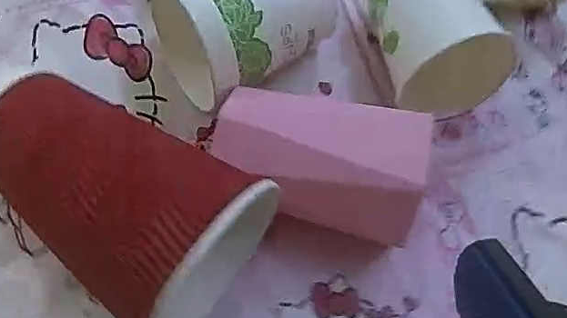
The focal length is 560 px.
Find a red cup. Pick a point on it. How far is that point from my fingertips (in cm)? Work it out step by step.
Where the fingertips would meet: pixel (216, 228), depth ≈ 13.1 cm
Red cup: pixel (123, 203), depth ≈ 20.0 cm
Forward = object depth - fingertip depth = 20.0 - 13.1 = 6.9 cm
Right of the fingertips ≈ -3.4 cm
Down from the fingertips ≈ 1.0 cm
Distance = √(forward² + right² + down²) = √(6.9² + (-3.4)² + 1.0²) = 7.8 cm
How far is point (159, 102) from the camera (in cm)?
31.4
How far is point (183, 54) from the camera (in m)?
0.305
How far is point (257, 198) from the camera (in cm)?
20.9
